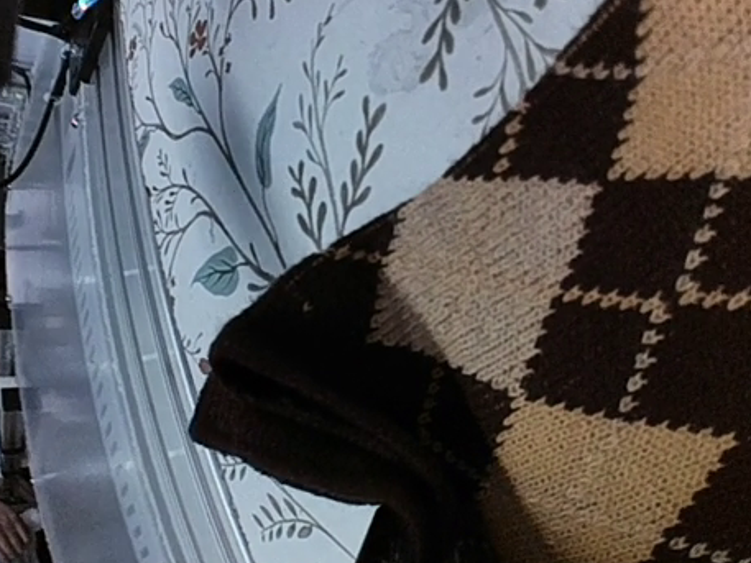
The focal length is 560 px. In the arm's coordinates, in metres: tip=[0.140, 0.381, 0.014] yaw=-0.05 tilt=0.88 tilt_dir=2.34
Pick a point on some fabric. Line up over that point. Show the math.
Fabric: at (646, 337)
Going straight down, the gripper lands at: (456, 512)
Gap right in the image ~ 0.041 m
Gap up in the image ~ 0.035 m
Image right, in the arm's axes = (cos(yaw), sin(yaw)) = (cos(-0.05), sin(-0.05)) = (0.999, -0.050)
Image up, in the arm's axes = (-sin(yaw), cos(yaw)) = (0.050, 0.999)
Move = gap right * image right + gap up * image up = 0.041 * (0.999, -0.050) + 0.035 * (0.050, 0.999) = (0.043, 0.033) m
Goal = tip + move = (0.140, 0.381) + (0.043, 0.033) = (0.183, 0.414) m
Distance to move = sqrt(0.043**2 + 0.033**2) = 0.054 m
Lined up before moving (within 0.02 m)? 0.054 >= 0.02, so no
